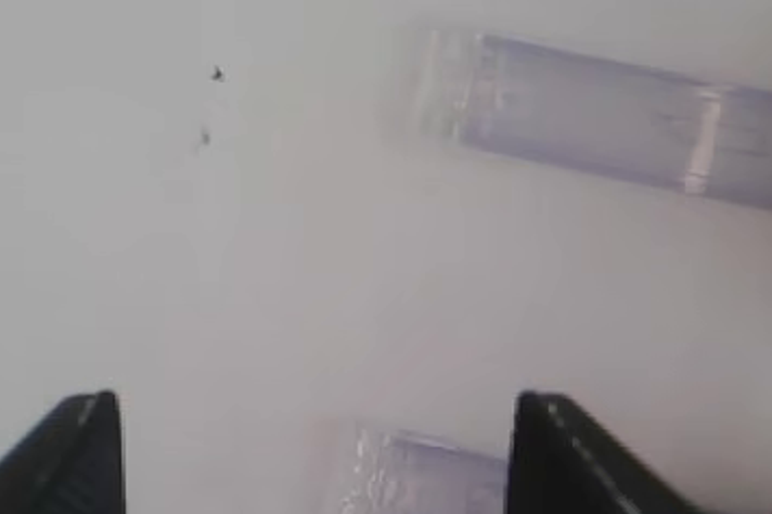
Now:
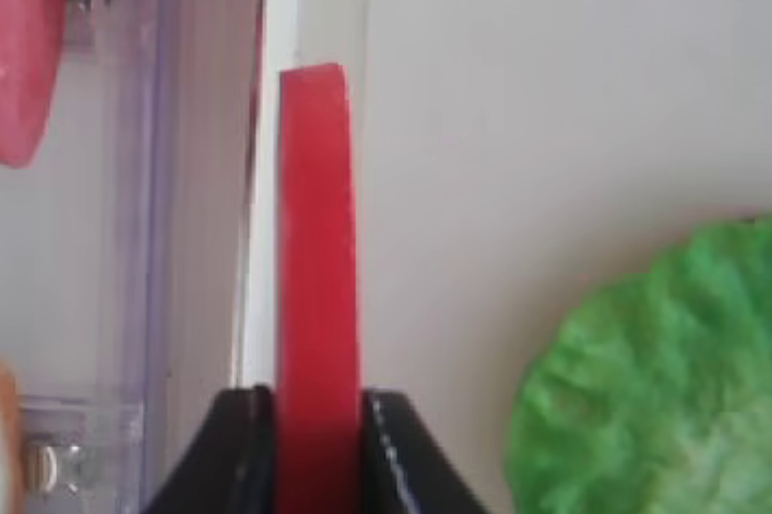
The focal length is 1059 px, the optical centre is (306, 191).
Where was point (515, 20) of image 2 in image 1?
out of view
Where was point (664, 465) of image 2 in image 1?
out of view
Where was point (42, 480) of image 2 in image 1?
out of view
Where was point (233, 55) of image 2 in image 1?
out of view
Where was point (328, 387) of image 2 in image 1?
moved
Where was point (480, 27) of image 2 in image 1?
out of view
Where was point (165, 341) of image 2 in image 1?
out of view
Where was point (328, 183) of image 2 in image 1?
out of view
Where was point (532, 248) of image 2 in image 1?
out of view
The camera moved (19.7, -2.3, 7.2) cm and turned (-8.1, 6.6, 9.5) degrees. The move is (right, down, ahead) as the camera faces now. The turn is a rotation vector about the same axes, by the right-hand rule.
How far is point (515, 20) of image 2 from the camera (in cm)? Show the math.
Same point in image 1: out of view, so can't triangulate
Depth by eye ≈ 26.1 cm
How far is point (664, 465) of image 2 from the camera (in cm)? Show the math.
Same point in image 1: out of view, so can't triangulate
Depth by eye ≈ 26.7 cm
